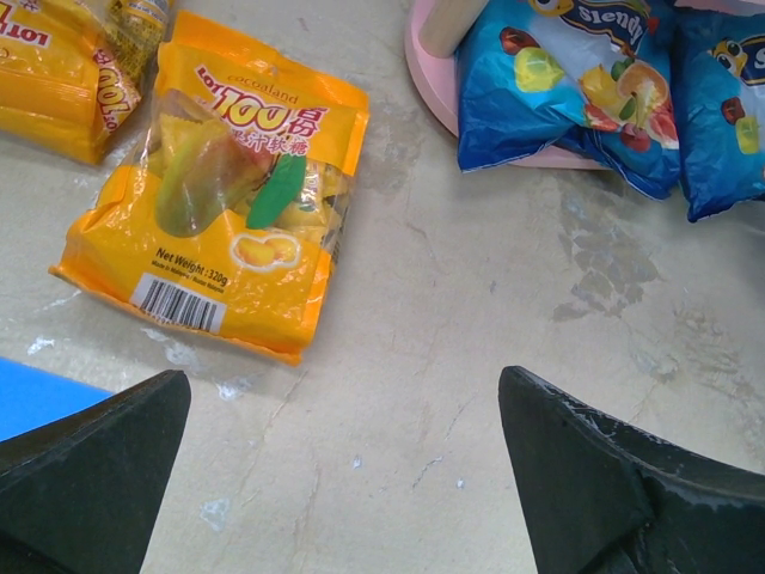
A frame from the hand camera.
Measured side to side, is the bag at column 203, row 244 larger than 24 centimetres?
No
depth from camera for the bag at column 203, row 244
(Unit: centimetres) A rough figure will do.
~26 centimetres
